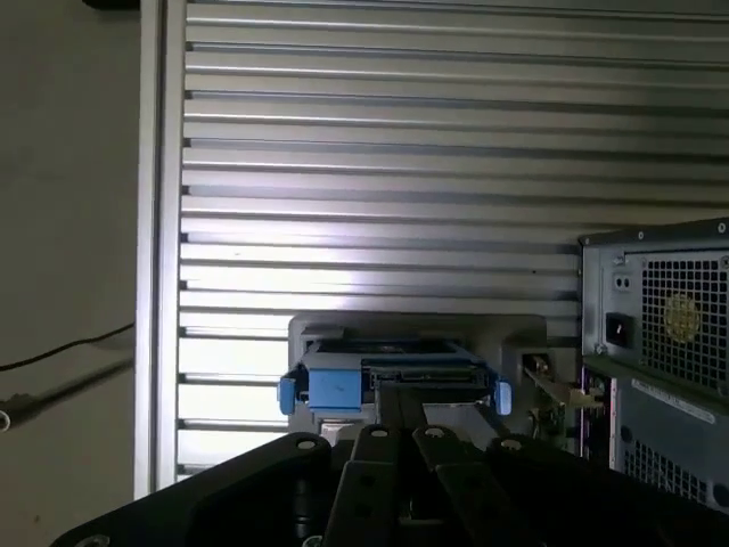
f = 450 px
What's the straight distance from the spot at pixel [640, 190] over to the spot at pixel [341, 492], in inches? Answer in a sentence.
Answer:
The actual distance between the spot at pixel [640, 190] and the spot at pixel [341, 492] is close to 15.5 inches.
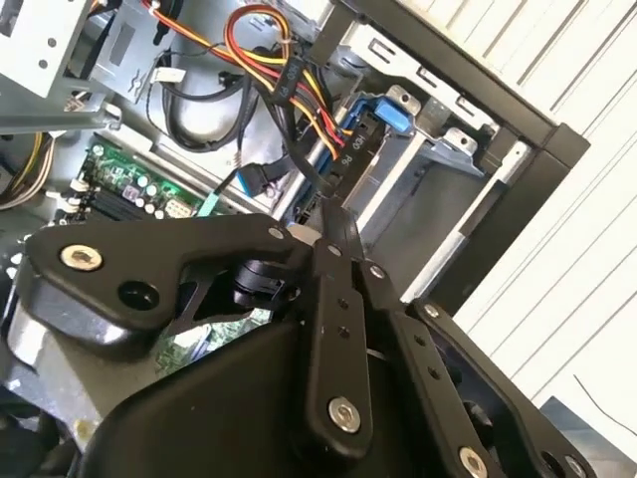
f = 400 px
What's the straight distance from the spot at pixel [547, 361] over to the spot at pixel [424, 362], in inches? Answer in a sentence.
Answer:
The actual distance between the spot at pixel [547, 361] and the spot at pixel [424, 362] is close to 17.0 inches.
